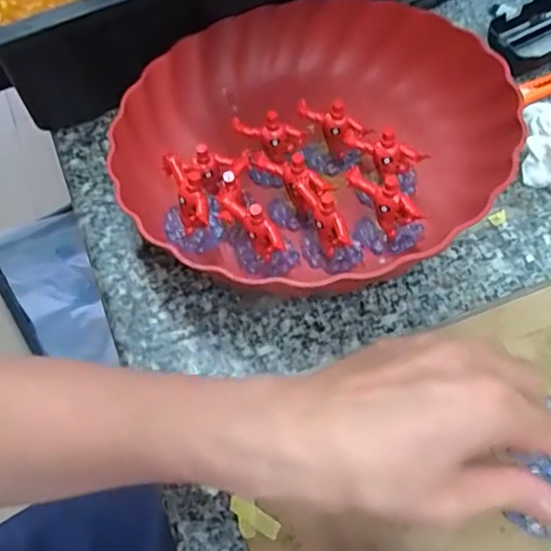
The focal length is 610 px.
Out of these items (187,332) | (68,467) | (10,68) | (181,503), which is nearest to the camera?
(68,467)

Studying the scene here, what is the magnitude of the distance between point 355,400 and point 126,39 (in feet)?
1.011

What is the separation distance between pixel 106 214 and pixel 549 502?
0.307m

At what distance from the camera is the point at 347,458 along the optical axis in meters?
0.217

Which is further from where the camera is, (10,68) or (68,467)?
(10,68)

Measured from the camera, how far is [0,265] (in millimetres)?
1212

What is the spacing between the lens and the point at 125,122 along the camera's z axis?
0.399 m

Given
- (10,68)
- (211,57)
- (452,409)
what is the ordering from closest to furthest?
(452,409) < (10,68) < (211,57)

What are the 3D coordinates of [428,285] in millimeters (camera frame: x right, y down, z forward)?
(91, 6, 364)

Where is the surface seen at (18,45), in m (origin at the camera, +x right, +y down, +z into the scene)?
(-0.158, -0.141, 0.374)

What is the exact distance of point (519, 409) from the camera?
225mm

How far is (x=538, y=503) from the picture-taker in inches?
9.70

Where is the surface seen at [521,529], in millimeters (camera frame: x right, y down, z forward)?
(113, 116, 278)

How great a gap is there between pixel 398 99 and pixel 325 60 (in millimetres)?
63

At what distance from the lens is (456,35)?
1.339 feet

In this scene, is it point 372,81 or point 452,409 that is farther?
point 372,81

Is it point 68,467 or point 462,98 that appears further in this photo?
point 462,98

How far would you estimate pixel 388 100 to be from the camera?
44.8 centimetres

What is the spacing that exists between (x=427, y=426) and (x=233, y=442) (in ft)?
0.231

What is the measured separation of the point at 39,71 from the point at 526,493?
0.375 metres

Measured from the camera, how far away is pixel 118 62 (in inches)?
16.88

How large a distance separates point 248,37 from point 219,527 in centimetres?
33.7

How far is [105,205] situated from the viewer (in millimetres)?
413
